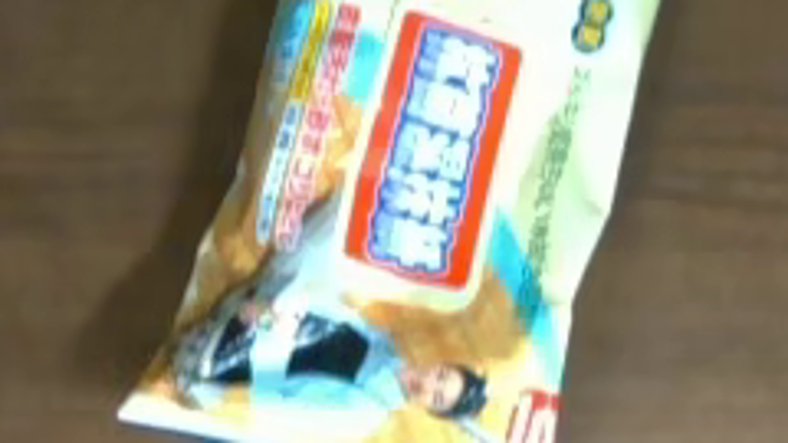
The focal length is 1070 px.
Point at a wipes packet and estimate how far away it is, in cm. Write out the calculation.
Location: (359, 359)
Edges: (257, 109), (605, 216)
Apparent span = sqrt((605 - 257)^2 + (216 - 109)^2) = 364 px
Real span: about 11.6 cm
Depth = focal length * real span / apparent span = 1070 * 11.6 / 364 = 34.1 cm
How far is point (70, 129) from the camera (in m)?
0.36
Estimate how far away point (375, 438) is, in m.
0.32
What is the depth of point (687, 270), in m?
0.38
